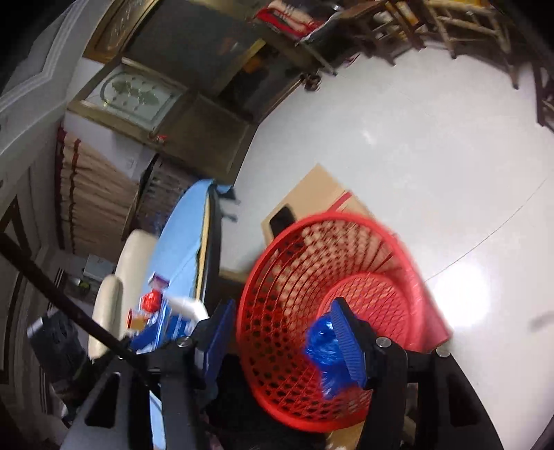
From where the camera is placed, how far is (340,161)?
105.8 cm

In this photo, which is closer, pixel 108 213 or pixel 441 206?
pixel 441 206

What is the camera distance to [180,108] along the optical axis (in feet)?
5.54

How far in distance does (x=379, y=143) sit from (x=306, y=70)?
1.70 meters

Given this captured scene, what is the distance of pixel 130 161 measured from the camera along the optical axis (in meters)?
2.29

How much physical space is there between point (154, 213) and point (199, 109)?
4.439 feet

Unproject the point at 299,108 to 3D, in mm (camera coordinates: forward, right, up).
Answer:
(1716, 178, 1279)

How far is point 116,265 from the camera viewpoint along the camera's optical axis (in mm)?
3709

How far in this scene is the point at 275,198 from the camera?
4.644 feet

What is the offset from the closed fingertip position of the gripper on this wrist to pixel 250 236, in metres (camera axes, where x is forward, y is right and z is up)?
(1.334, -0.207, 0.084)

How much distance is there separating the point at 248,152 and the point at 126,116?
4.627ft

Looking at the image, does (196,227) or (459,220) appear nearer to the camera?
(196,227)

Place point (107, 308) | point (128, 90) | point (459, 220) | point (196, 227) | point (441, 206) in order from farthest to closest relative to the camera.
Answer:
1. point (128, 90)
2. point (107, 308)
3. point (441, 206)
4. point (459, 220)
5. point (196, 227)

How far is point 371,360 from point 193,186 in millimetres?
657

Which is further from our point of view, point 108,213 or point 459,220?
point 108,213

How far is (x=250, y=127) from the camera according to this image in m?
2.27

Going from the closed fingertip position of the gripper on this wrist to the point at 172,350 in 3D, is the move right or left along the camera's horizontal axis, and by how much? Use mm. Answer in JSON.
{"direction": "left", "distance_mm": 44}

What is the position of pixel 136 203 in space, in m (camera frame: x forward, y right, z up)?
(2.096, -1.721, 0.485)

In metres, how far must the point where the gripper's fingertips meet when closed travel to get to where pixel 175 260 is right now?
0.39

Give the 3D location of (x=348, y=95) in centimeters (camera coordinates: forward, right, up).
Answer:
(122.1, 49.3, 108.0)

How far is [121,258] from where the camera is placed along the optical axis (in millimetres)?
995

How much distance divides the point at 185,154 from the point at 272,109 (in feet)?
4.05

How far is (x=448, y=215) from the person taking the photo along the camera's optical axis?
54.7 centimetres

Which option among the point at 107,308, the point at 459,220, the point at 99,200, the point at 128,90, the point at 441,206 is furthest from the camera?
the point at 99,200

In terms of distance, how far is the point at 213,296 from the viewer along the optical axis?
0.32 metres

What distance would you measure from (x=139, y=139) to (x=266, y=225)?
179.6 cm

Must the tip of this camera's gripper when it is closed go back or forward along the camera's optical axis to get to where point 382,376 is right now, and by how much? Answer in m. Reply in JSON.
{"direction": "back", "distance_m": 0.072}
